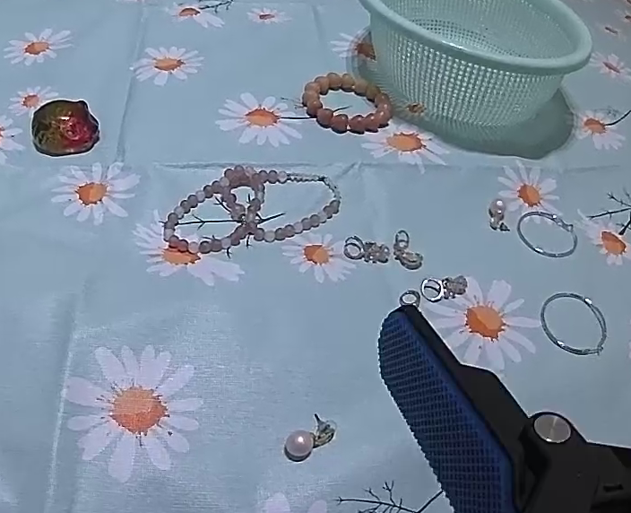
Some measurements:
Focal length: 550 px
Question: Relative to the camera, is the spot at (351, 308) nearer than the spot at (147, 35)? Write 1 for yes and 0 for no.
Answer: 1

Question: Give me the difference in range between the spot at (384, 76) and the spot at (539, 202), the first being farther. Answer in metres. Digits only.
Answer: 0.067

Question: i need the depth for the spot at (318, 403)
Answer in metres. Digits only.
Answer: 0.250

Question: Is the spot at (349, 406) nearer than 0.1 m to the camera or not? Write 1 for yes and 0 for no.
Answer: 0

Question: How much distance separates the camera from the spot at (478, 8)? Answer in metres. Digits only.
Answer: 0.496

